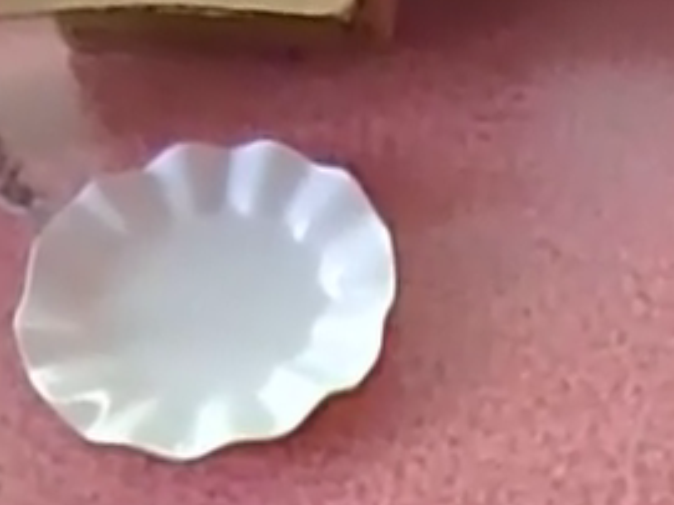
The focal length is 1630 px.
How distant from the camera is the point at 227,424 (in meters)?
0.77

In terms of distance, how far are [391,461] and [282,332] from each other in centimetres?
8.8

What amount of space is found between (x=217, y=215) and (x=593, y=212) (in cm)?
19.3

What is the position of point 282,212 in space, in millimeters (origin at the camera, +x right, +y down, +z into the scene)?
(-28, -21, 839)

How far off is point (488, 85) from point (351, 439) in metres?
0.23

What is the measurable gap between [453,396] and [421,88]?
197mm

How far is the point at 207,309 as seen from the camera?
811 millimetres

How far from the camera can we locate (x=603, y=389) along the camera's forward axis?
76.9 cm

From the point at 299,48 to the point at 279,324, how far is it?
0.634ft

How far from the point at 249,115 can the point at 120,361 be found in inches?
6.82

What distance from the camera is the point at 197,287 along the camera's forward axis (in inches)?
32.25

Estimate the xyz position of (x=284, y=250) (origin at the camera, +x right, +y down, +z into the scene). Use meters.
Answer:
(-0.026, -0.001, 0.829)

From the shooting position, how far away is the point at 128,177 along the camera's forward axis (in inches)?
33.51

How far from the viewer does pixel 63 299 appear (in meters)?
0.81

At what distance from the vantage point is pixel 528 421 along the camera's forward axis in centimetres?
76.3

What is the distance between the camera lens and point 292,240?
2.725ft

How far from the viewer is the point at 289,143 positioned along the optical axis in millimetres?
879

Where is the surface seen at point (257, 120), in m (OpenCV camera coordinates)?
(-0.044, -0.073, 0.895)
